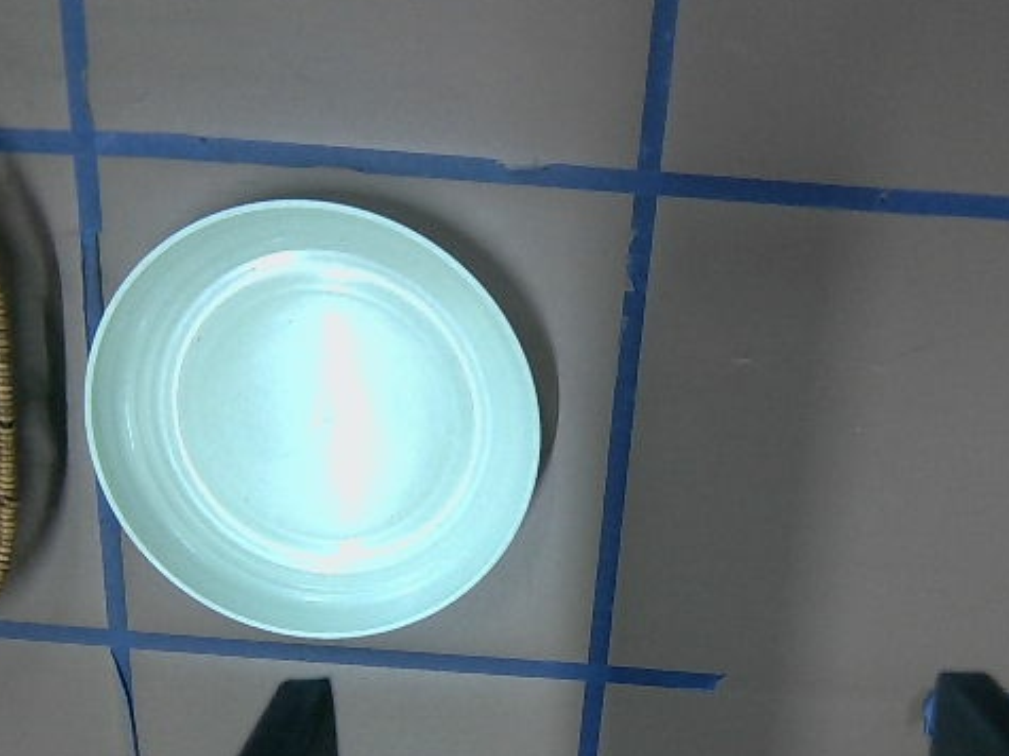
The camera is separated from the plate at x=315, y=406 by 44.3 cm.
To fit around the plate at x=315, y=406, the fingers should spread 19.5 cm.
